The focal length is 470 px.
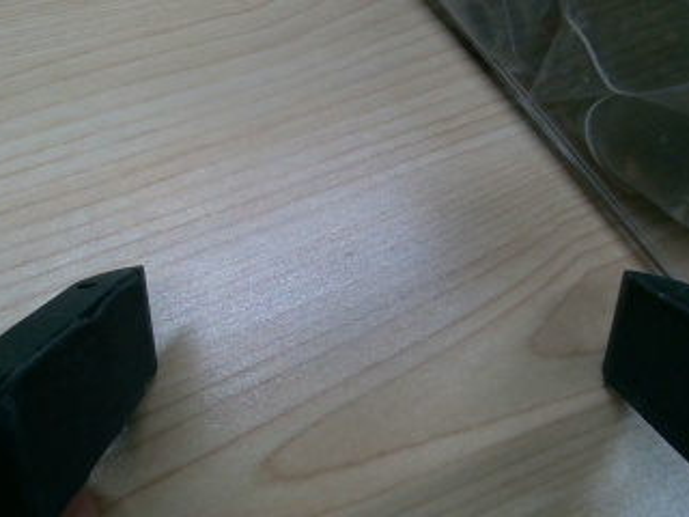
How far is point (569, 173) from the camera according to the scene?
6.34 inches

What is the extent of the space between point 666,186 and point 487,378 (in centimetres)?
8.3

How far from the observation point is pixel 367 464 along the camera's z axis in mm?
119

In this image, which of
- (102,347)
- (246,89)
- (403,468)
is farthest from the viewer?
(246,89)

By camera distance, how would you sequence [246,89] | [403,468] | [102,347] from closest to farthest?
[102,347], [403,468], [246,89]

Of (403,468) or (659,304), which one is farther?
(403,468)

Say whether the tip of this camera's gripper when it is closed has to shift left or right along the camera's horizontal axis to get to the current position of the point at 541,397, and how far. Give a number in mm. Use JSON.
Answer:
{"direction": "right", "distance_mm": 47}

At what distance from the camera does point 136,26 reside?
175 mm

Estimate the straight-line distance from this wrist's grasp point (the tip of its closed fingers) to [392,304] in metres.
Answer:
0.025

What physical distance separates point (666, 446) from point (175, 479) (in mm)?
129

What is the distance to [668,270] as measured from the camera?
151 millimetres

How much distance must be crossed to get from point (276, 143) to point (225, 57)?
4.4 cm

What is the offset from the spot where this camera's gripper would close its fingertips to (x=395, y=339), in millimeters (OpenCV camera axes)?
(7, 15, 19)

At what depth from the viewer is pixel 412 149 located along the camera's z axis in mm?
159

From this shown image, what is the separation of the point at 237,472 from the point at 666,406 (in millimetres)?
95

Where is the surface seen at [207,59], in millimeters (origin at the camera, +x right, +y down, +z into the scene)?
(-50, -73, 170)

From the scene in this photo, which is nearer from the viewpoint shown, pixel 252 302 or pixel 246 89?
pixel 252 302

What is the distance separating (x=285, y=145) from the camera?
15.7cm

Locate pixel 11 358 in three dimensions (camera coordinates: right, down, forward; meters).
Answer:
(-0.044, 0.013, 0.060)

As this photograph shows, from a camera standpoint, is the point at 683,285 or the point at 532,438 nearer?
the point at 683,285

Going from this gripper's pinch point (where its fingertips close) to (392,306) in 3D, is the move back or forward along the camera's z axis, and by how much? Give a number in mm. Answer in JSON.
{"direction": "forward", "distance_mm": 23}

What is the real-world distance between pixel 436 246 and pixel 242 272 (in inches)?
2.34

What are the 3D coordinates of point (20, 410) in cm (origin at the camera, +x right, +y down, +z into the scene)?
(-4.1, 1.9, 5.8)

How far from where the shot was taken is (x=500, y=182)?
0.157 meters

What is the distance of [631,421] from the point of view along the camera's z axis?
0.420 feet

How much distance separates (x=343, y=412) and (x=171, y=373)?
0.048 meters

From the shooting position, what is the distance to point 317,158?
155mm
